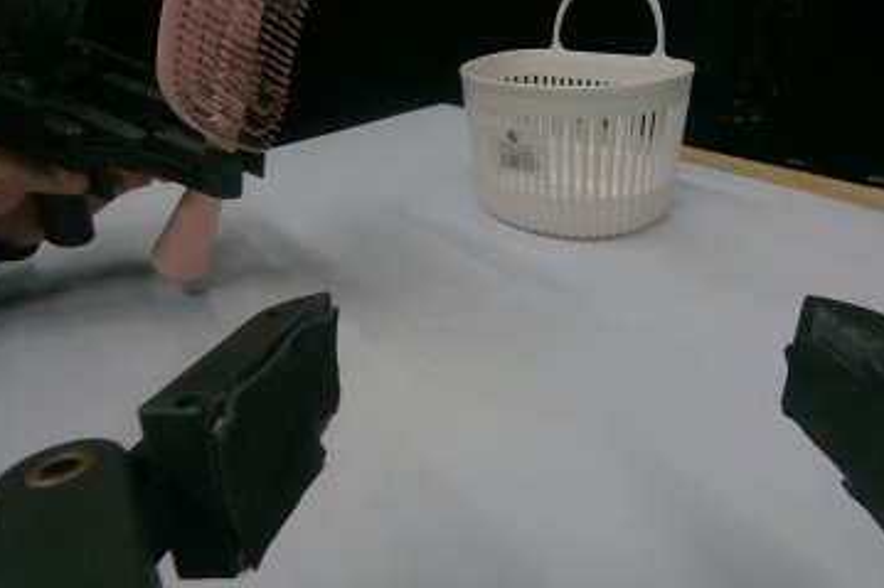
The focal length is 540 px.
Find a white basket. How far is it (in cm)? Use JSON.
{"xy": [579, 139], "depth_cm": 32.0}
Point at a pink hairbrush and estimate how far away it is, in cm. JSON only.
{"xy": [225, 55], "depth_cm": 22.0}
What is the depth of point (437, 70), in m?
1.375
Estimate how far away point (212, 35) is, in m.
0.213
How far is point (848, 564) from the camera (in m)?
0.168
